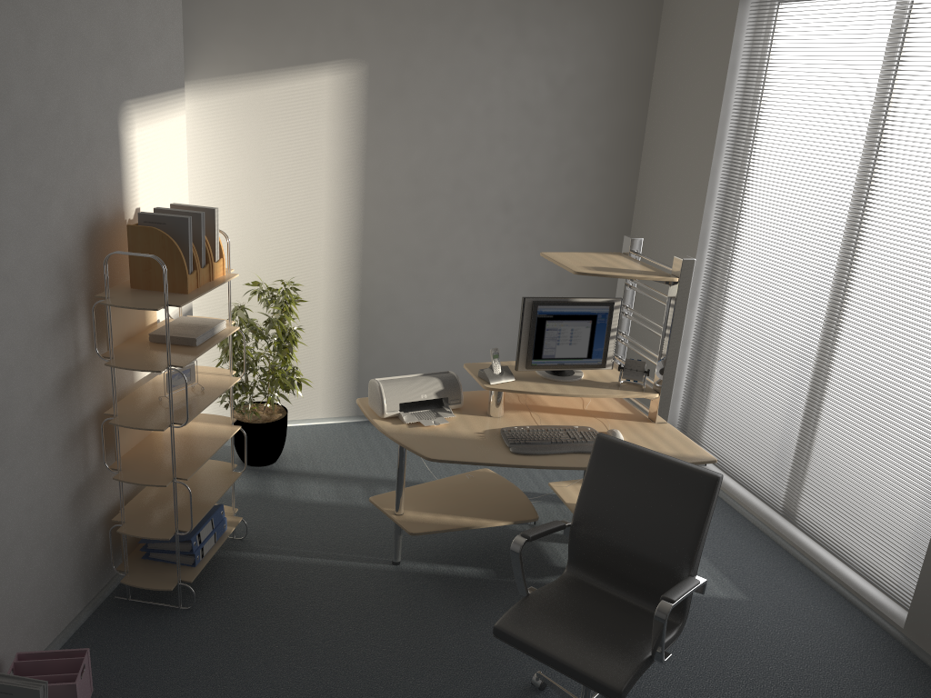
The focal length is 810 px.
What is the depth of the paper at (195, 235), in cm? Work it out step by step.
Edge pixels: (155, 207), (204, 265)
Physical size ≈ 32.2 cm
Apparent size = √((204 − 155)² + (265 − 207)²) = 76 px
Depth = focal length × physical size / apparent size = 810 × 32.2 / 76 = 343.2 cm
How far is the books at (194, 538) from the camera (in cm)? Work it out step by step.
Edge pixels: (145, 557), (226, 518)
Physical size ≈ 41.7 cm
Apparent size = √((226 − 145)² + (557 − 518)²) = 90 px
Depth = focal length × physical size / apparent size = 810 × 41.7 / 90 = 375.3 cm
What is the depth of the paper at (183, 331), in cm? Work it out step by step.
Edge pixels: (159, 323), (224, 328)
Physical size ≈ 28.6 cm
Apparent size = √((224 − 159)² + (328 − 323)²) = 65 px
Depth = focal length × physical size / apparent size = 810 × 28.6 / 65 = 356.4 cm
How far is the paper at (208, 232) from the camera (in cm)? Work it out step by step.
Edge pixels: (172, 203), (219, 257)
Physical size ≈ 31.3 cm
Apparent size = √((219 − 172)² + (257 − 203)²) = 72 px
Depth = focal length × physical size / apparent size = 810 × 31.3 / 72 = 352.1 cm
